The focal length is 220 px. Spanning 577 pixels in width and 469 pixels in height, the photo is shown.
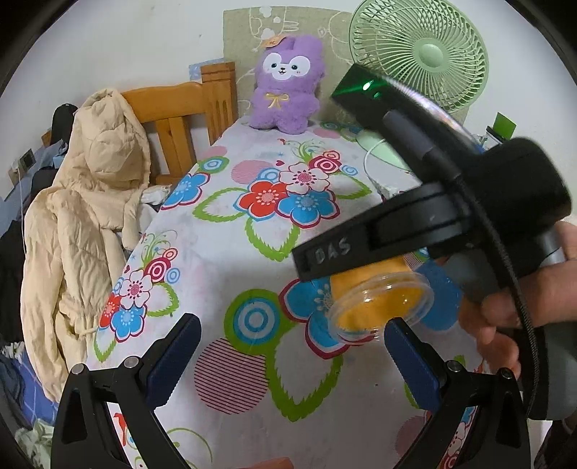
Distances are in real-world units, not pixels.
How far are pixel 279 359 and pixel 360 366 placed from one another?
0.060 m

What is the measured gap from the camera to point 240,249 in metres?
0.184

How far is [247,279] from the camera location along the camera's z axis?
172 mm

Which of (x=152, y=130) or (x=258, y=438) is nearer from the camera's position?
(x=258, y=438)

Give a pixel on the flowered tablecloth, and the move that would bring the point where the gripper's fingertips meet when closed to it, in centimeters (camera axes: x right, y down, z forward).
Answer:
(252, 252), offset (-3.0, -3.3, 5.2)

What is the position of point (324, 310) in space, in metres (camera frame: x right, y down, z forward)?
(0.027, 0.045, 0.162)

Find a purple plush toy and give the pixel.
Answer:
(286, 83)

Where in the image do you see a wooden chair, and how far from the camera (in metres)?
(180, 108), 0.297 metres

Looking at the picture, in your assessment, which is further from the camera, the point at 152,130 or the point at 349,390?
the point at 152,130

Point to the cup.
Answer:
(379, 307)

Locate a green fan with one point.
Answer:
(420, 58)

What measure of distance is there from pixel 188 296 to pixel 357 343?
13.4 centimetres

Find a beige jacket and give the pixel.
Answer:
(83, 216)

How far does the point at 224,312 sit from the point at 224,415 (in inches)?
3.09

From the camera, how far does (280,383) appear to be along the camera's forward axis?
13.4cm

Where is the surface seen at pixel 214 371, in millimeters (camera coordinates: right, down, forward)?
(-53, 85, 135)

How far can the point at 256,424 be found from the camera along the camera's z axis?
0.119m

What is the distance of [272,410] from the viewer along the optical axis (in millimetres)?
124

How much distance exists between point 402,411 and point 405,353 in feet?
0.309

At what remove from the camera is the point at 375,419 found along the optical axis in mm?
119

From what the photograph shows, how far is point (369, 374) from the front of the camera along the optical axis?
0.138m

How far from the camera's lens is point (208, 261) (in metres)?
0.176

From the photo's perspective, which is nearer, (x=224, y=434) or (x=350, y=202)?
(x=224, y=434)
